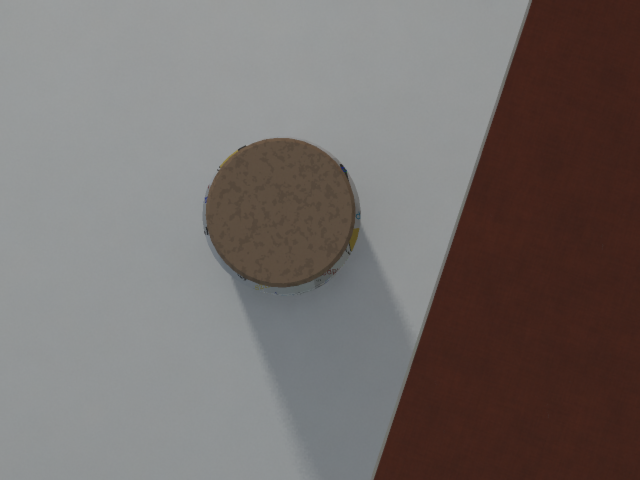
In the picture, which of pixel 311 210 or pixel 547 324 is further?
pixel 547 324

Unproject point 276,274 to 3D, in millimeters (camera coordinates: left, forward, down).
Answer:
(23, 629, 18)

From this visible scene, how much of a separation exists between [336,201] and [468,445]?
3.310 feet

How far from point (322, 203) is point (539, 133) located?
102.3cm

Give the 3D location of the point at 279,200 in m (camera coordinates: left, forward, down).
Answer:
(0.022, 0.631, -0.021)

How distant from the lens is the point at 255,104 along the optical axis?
0.75 m

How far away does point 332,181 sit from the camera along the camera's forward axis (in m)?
0.63

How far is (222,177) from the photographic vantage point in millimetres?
632

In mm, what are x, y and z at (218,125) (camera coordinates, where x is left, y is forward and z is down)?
(64, 748, -72)

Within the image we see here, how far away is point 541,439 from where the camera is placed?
157.9 centimetres

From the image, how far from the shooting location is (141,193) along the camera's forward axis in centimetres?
74.5

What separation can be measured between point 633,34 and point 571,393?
19.38 inches

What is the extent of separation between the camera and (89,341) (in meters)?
0.74

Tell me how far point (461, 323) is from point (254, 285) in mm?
971

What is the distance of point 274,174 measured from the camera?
0.63 meters

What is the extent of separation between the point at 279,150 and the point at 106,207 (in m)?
0.16

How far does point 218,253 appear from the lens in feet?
2.07

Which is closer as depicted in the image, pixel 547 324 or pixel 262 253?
pixel 262 253

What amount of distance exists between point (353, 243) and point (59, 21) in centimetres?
25.2

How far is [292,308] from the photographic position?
0.74m

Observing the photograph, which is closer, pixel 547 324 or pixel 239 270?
pixel 239 270
